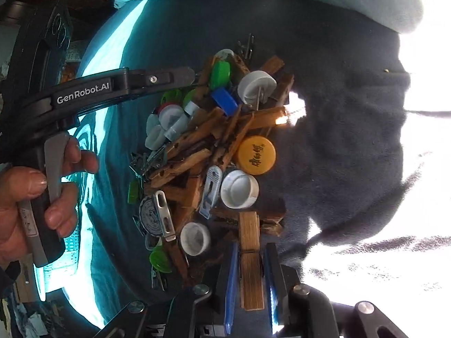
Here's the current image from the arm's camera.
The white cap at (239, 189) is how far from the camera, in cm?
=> ~15.3 cm.
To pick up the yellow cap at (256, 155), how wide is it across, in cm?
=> ~2.7 cm.
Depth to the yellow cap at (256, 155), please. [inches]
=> ~5.7 in.
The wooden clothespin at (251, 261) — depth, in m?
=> ~0.117 m.
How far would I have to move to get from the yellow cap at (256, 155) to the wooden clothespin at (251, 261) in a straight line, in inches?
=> ~2.8 in.
